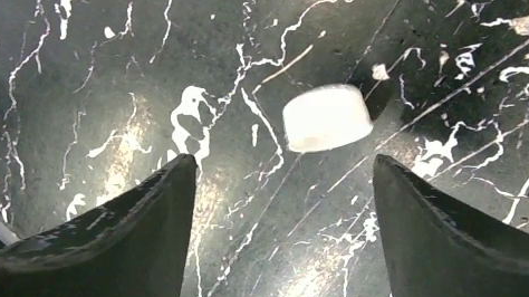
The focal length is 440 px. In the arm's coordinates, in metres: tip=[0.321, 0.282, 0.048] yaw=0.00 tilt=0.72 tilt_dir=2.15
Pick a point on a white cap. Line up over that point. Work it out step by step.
White cap: at (326, 117)
Going straight down, the gripper lands at: (307, 150)
Error right in the image ~ 0.008 m
Error up in the image ~ 0.014 m
Image right, in the arm's axes = (cos(yaw), sin(yaw)) = (cos(0.00), sin(0.00)) = (1.000, 0.000)
Image up, in the arm's axes = (-sin(yaw), cos(yaw)) = (0.000, 1.000)
Move = error right * image right + error up * image up = 0.008 * (1.000, 0.000) + 0.014 * (0.000, 1.000) = (0.008, 0.014) m
New position = tip + move = (0.321, 0.282) + (0.008, 0.014) = (0.329, 0.296) m
Distance to move = sqrt(0.008**2 + 0.014**2) = 0.016 m
Already lined up (within 0.02 m)? 0.016 < 0.02, so yes
